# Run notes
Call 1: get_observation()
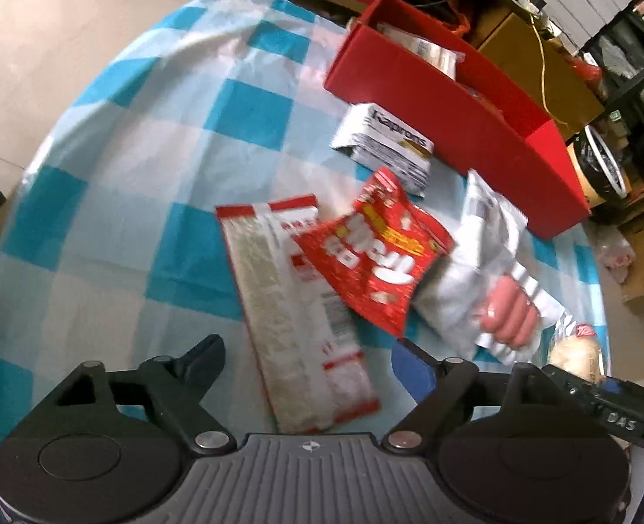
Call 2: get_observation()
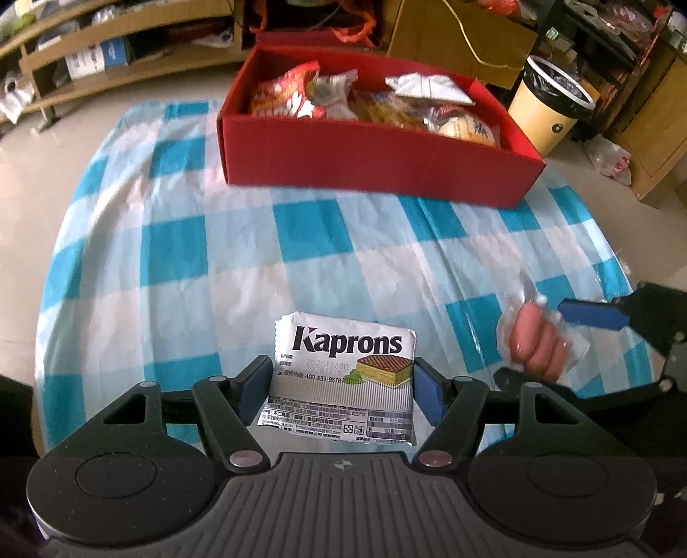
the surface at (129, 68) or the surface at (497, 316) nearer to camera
the surface at (497, 316)
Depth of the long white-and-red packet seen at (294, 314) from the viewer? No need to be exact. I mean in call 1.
17 cm
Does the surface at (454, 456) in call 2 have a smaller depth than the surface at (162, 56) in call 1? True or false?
true
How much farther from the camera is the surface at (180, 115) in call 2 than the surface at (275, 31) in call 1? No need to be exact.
4 cm
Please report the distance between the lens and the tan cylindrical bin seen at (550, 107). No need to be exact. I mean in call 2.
67 cm
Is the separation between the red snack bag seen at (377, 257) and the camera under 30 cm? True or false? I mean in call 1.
true
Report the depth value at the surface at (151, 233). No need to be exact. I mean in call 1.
16 cm
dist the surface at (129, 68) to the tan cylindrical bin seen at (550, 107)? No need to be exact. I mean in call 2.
121 cm
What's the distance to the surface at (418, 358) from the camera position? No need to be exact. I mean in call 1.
12 cm
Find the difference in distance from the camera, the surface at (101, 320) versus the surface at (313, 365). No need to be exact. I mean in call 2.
4 cm
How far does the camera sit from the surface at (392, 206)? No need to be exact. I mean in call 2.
27 cm
